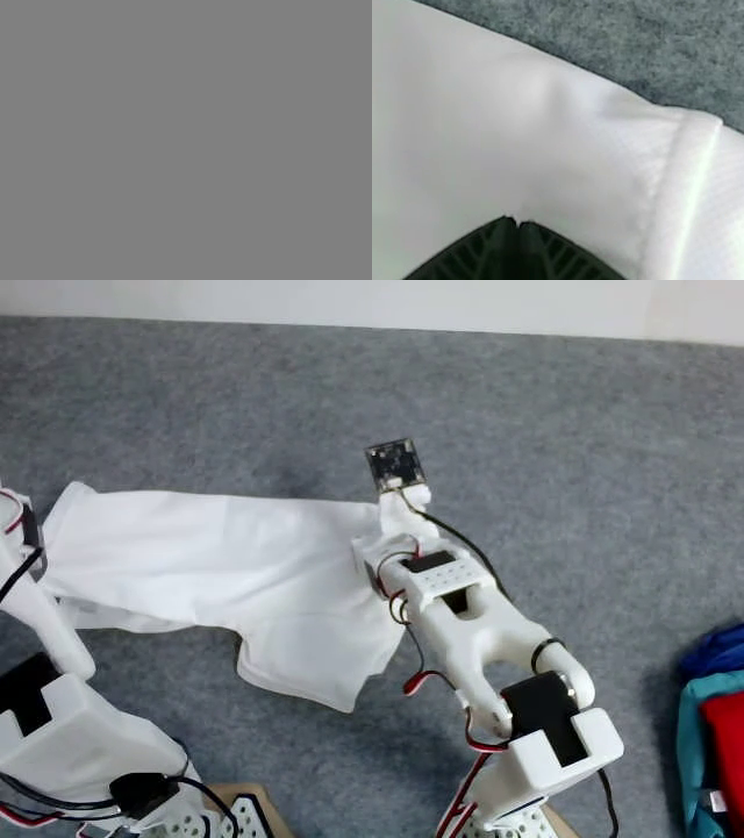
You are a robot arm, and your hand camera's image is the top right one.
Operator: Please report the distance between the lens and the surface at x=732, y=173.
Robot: 123mm.
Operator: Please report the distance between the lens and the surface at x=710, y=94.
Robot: 148mm.
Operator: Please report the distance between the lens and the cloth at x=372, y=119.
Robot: 140mm.
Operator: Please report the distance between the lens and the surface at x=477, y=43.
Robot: 138mm.
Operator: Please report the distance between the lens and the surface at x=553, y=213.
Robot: 130mm.
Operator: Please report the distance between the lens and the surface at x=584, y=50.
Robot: 153mm.
